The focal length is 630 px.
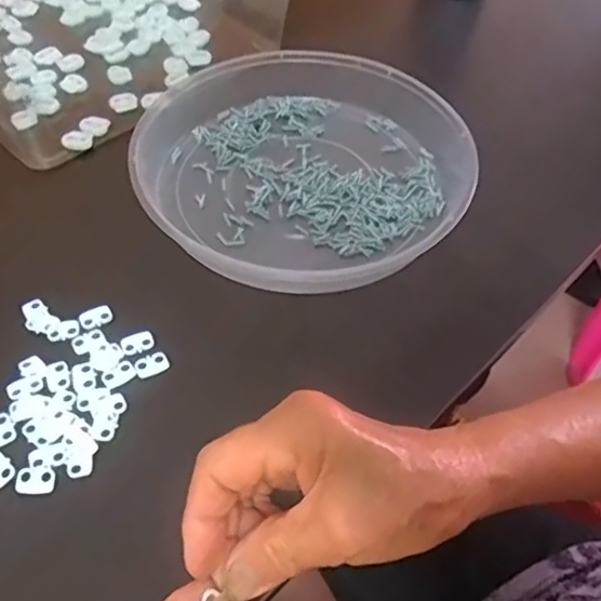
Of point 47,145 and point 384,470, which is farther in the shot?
point 47,145

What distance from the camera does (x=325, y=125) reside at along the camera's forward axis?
1.686 ft

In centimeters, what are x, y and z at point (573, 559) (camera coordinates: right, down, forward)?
(19.5, 18.5, 45.1)

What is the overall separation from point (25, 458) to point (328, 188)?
26.8 cm

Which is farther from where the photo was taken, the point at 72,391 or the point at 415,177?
the point at 415,177

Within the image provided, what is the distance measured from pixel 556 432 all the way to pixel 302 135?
12.47 inches

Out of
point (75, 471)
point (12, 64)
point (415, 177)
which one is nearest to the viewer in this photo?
point (75, 471)

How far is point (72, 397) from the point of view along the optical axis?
0.35m

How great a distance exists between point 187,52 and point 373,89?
0.576ft

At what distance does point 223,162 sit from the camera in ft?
1.57

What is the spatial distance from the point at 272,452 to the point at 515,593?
0.29 m

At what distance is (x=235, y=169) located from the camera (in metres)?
0.48

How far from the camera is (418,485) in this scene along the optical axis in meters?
0.24

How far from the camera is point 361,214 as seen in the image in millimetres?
446

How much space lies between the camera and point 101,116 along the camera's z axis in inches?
19.81

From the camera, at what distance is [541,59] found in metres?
0.80

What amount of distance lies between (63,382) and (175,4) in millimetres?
425

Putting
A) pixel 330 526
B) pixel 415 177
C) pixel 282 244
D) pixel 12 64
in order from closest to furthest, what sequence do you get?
pixel 330 526 → pixel 282 244 → pixel 415 177 → pixel 12 64

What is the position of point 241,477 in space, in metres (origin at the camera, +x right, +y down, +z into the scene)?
(-0.022, 0.067, 0.239)

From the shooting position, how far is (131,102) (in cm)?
51.8

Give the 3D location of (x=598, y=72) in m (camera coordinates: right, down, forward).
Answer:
(0.362, -0.276, 0.769)

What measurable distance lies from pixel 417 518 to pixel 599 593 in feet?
0.71

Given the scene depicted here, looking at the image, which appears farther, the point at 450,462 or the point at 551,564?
the point at 551,564
